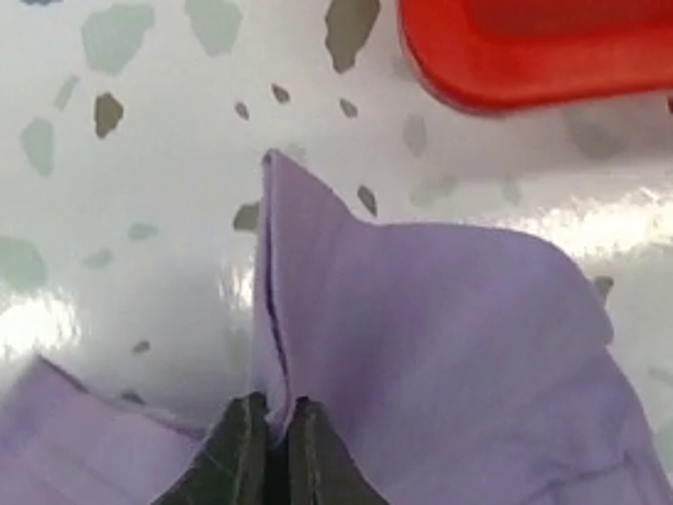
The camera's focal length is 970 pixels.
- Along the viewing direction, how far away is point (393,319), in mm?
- 229 mm
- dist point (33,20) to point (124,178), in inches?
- 2.1 in
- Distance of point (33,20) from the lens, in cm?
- 28.0 cm
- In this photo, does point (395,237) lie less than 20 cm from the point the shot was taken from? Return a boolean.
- false
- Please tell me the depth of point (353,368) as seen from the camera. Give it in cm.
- 22.0 cm
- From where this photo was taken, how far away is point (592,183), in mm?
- 274 mm
